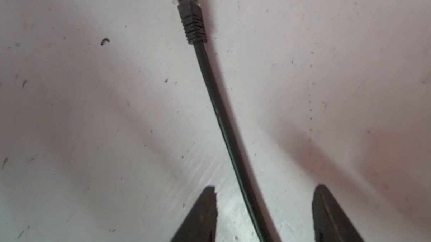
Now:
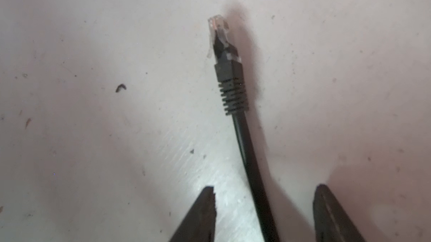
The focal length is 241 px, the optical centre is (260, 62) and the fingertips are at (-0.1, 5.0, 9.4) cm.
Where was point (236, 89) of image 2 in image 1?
[195, 23]
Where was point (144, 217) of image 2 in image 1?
[131, 137]
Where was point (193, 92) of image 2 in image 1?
[164, 35]
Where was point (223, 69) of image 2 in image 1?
[184, 8]
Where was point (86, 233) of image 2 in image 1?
[84, 162]
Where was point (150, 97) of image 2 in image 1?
[129, 45]
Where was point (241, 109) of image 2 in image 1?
[200, 39]
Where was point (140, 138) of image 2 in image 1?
[124, 79]
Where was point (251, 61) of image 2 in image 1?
[207, 4]
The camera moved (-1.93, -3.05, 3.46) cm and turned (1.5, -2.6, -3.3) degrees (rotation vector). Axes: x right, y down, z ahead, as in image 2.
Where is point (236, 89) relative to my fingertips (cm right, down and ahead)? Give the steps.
Same point in image 1: (195, 23)
Lens distortion: small
Corrected for the turn = (195, 23) rotated by (-1.5, 2.6, 3.3) degrees = (209, 27)
Parallax in y = 27 − 89 = -62 px
Pixels from centre = 27 − 62 = -35 px
Depth = (focal length × move down − pixels from centre × move ahead) / parallax = (241 × (-3.05) − (-35) × 3.46) / (-62) = (-735.05 − (-121.1)) / (-62) = -613.95 / (-62) = 9.9 cm
Right of the camera = (x − centre x) × depth / focal length = (236 − 260) × 9.9 / 241 = -1.0 cm
Down from the camera = (y − centre y) × depth / focal length = (89 − 62) × 9.9 / 241 = 1.1 cm
Offset = (right, down, depth) − fingertips = (-1.0, 1.1, 9.9) − (-0.1, 5.0, 9.4) = (-0.9, -3.9, 0.5) cm
Is that point where the fingertips would close? no
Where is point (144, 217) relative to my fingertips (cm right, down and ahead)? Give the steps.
Same point in image 1: (131, 137)
Lens distortion: small
Corrected for the turn = (131, 137) rotated by (-1.5, 2.6, 3.3) degrees = (140, 135)
Parallax in y = 135 − 217 = -82 px
Pixels from centre = 135 − 62 = 73 px
Depth = (focal length × move down − pixels from centre × move ahead) / parallax = (241 × (-3.05) − 73 × 3.46) / (-82) = (-735.05 − 252.58) / (-82) = -987.63 / (-82) = 12.0 cm
Right of the camera ≈ -5.8 cm
Down from the camera ≈ 7.2 cm
Offset = (right, down, depth) − fingertips = (-5.8, 7.2, 12.0) − (-0.1, 5.0, 9.4) = (-5.7, 2.2, 2.6) cm
Is that point where the fingertips would close? no
